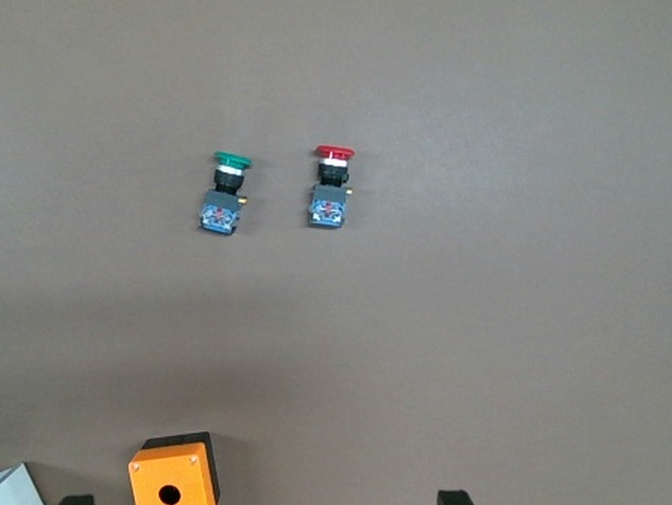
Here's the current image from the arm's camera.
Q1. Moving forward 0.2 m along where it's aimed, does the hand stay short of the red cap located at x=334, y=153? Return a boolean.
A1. true

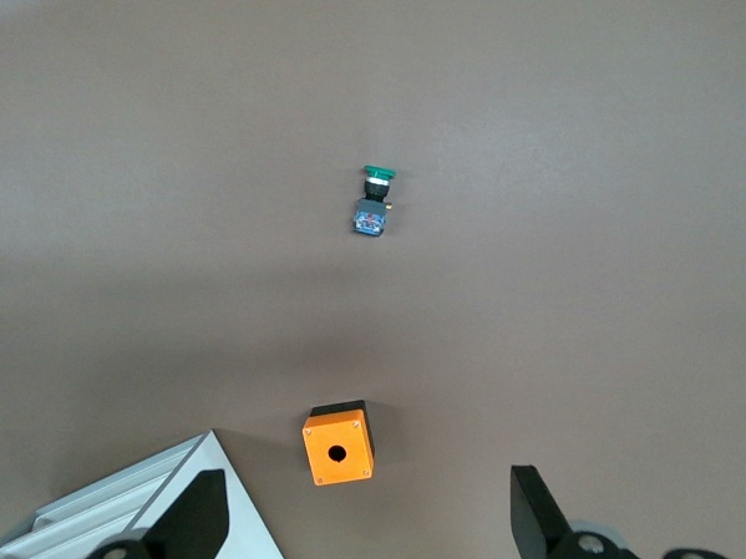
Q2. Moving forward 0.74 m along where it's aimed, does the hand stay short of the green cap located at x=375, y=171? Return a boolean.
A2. false

